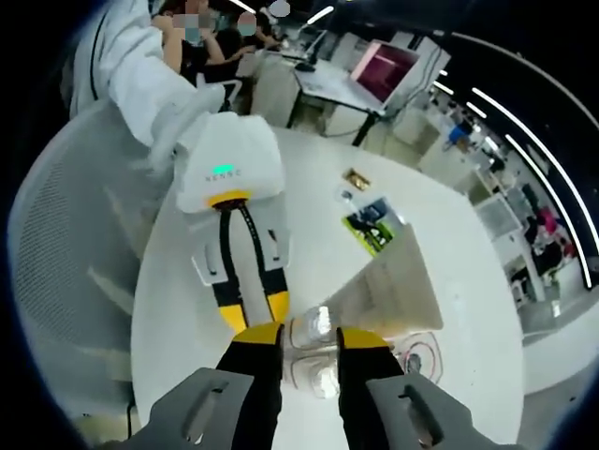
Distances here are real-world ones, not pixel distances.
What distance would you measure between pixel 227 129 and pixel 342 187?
34.7 cm

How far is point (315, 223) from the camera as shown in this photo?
33.2 centimetres

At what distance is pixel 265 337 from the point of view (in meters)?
0.085

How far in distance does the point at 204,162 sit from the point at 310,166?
0.360m

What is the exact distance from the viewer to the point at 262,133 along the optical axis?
0.116 meters

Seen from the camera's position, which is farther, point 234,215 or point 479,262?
point 479,262

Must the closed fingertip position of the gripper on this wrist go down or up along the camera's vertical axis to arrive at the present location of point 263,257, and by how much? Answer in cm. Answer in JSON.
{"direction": "up", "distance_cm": 3.5}

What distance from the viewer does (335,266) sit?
296 mm

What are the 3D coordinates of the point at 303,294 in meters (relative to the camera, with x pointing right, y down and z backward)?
(-0.011, 0.081, -0.255)

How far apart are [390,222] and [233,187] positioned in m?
0.372

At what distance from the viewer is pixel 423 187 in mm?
595

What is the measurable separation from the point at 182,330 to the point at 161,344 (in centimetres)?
3.6

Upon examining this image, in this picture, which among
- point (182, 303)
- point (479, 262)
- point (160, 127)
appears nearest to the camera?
point (160, 127)

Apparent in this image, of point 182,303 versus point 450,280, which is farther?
point 450,280

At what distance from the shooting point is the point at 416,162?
2661 millimetres

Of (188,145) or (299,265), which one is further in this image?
(299,265)

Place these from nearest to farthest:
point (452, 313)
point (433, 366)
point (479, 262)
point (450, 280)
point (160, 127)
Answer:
point (160, 127), point (433, 366), point (452, 313), point (450, 280), point (479, 262)

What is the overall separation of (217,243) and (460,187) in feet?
8.741

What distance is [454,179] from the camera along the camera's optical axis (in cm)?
195.1

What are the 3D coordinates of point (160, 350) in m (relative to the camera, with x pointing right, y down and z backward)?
(-0.174, 0.133, -0.147)

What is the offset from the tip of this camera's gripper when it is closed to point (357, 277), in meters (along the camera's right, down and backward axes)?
(0.021, -0.024, -0.010)

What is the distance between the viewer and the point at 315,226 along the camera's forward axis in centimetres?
32.8

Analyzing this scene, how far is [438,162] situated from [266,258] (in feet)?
9.396

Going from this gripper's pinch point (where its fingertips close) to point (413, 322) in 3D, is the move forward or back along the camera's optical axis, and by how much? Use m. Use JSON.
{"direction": "back", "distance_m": 0.040}

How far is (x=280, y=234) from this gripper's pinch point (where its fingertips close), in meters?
0.077

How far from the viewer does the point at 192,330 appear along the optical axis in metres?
0.178

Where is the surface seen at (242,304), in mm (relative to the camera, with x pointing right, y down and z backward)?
(-61, 61, -159)
